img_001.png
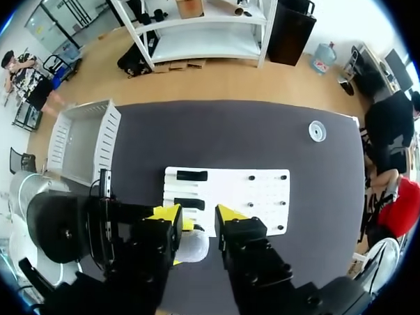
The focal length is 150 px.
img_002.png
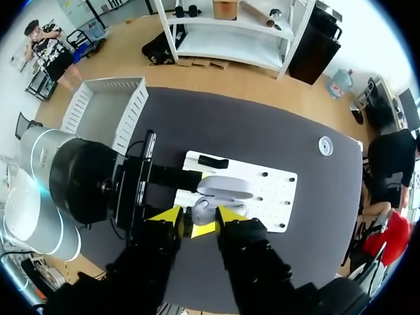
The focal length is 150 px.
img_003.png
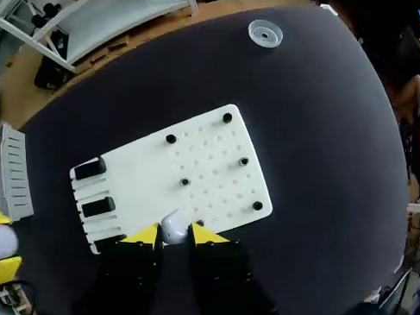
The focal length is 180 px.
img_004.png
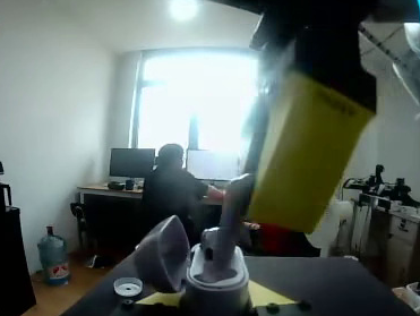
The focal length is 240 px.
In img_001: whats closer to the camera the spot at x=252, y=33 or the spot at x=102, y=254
the spot at x=102, y=254
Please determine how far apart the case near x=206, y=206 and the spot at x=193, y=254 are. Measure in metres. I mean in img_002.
0.276 metres
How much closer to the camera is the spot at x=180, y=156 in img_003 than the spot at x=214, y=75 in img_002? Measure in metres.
1.058 metres
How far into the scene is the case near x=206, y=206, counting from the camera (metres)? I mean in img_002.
0.125 metres
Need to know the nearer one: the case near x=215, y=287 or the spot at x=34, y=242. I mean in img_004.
the case near x=215, y=287
